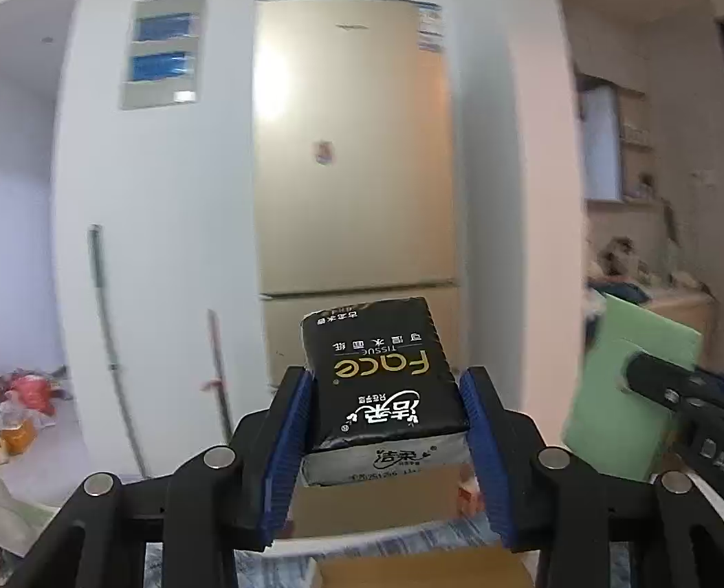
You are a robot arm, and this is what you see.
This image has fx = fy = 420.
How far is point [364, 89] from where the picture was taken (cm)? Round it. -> The depth is 101 cm.
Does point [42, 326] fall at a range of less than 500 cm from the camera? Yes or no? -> Yes
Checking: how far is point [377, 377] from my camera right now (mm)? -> Close to 120 mm.
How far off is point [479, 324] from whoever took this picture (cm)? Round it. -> 160 cm from the camera.
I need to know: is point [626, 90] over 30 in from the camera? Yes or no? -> Yes
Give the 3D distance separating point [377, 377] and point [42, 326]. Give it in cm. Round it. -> That's roughly 361 cm.
